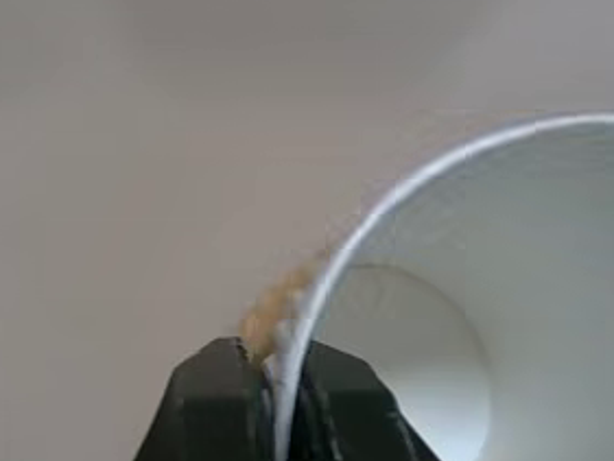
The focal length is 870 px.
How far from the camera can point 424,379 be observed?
0.503ft

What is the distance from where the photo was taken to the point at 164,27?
0.171m

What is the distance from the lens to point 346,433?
0.070m

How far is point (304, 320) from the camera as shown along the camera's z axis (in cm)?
8.4

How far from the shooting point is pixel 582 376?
5.30 inches

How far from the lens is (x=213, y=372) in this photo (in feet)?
0.255

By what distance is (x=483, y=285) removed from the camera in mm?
142

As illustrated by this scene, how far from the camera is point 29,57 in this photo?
15.6 centimetres

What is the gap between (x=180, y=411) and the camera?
0.069m

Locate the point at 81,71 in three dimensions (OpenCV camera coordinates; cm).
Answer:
(-4.3, -3.0, 16.1)
